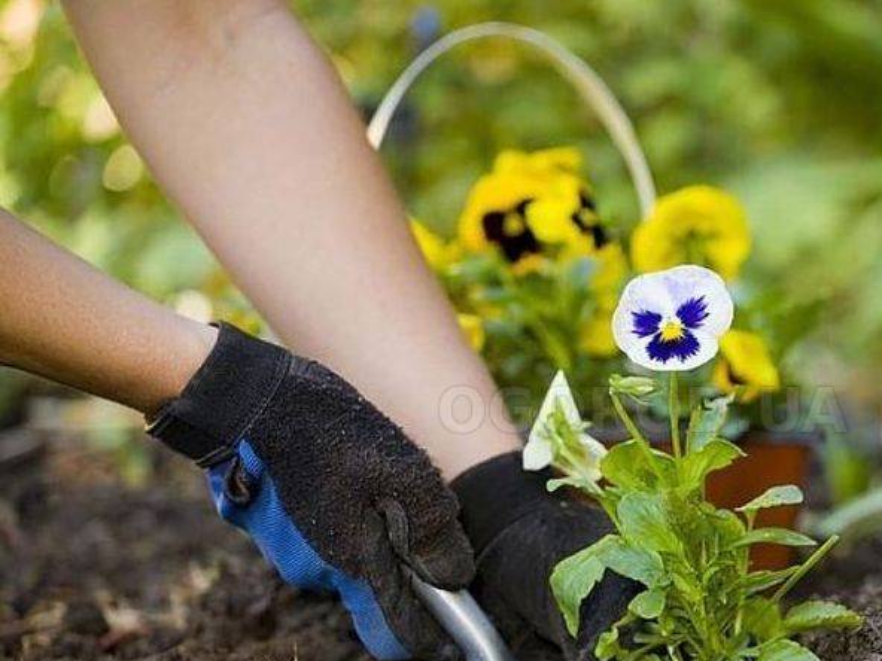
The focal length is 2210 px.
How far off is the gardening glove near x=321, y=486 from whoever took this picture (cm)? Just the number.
94.1
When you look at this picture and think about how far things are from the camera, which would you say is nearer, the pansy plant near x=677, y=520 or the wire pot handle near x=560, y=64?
pansy plant
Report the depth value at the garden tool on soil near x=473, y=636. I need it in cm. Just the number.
96.7
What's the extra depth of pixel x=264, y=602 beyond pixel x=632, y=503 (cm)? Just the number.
21.1
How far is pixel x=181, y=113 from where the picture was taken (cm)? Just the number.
104.8
